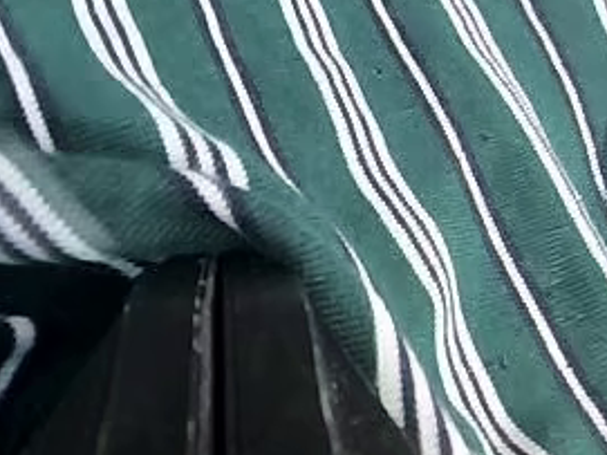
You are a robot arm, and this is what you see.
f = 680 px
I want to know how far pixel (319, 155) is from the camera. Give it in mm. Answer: The depth is 121 millimeters.
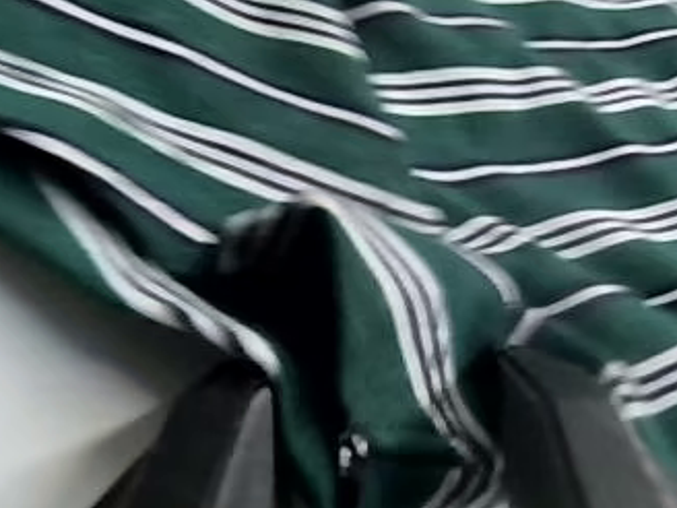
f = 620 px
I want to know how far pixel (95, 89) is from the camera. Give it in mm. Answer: The depth is 106 millimeters.
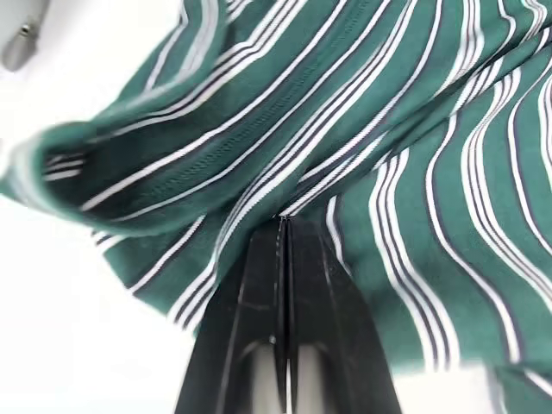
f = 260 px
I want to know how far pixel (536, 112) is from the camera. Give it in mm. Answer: The depth is 100 millimeters.
